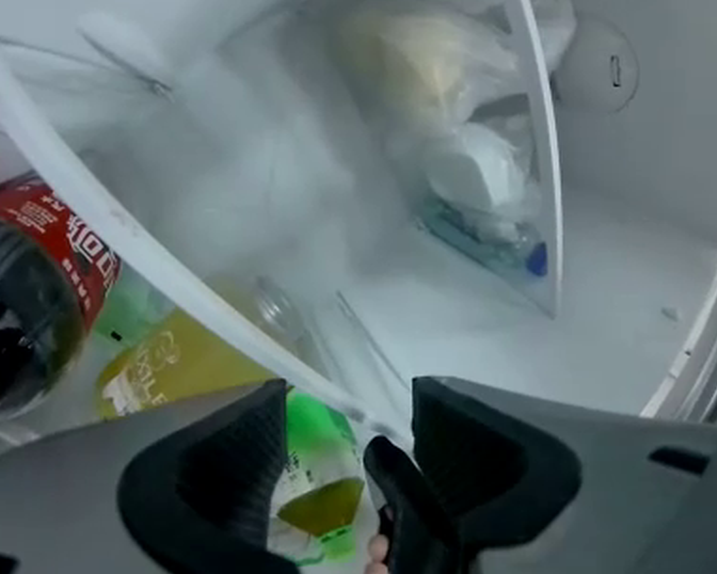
Report the depth value at the surface at <343, 477>. No need to be exact.
241 millimeters

Please tell me the depth of the surface at <191, 104> as seen from the camera. No need to be exact.
256 millimeters

the depth at the surface at <382, 399>? No need to be exact.
352 millimeters

Give the depth of the surface at <247, 46> relative to the camera. No need to be exact.
247 millimeters

Which one is closer to the lens, the surface at <143, 15> or the surface at <493, 181>, in this image?
the surface at <143, 15>

How far is the surface at <343, 477> located from the surface at <493, 181>? No need to be exact.
311 millimeters

What's the distance to the surface at <117, 57> from the camera position? No need to be exact.
103 millimeters

